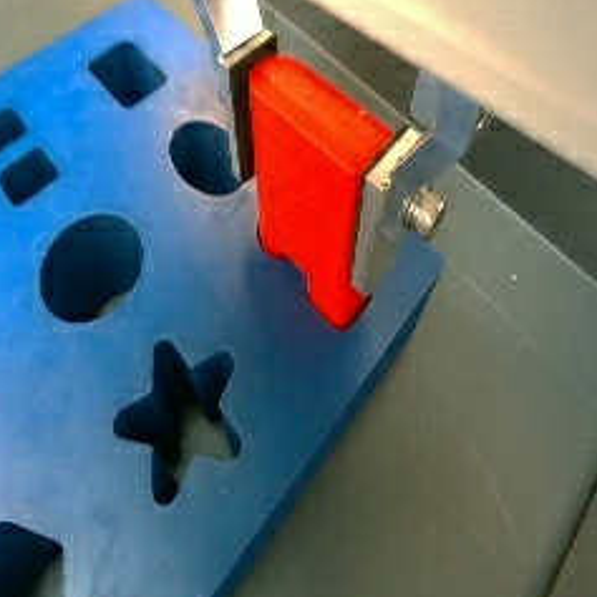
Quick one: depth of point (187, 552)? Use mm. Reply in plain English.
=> Relative to the camera, point (187, 552) sits at a depth of 123 mm.
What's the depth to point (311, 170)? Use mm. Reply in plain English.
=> The range from the camera to point (311, 170) is 121 mm.
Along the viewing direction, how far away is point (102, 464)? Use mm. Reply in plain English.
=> The image puts point (102, 464) at a depth of 127 mm.
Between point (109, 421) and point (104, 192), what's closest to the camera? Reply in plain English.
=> Of point (109, 421) and point (104, 192), the lower depth value goes to point (109, 421).
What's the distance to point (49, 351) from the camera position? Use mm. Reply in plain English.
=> In camera coordinates, point (49, 351) has a depth of 142 mm.
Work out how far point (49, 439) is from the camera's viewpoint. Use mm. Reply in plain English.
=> Point (49, 439) is at a depth of 130 mm.
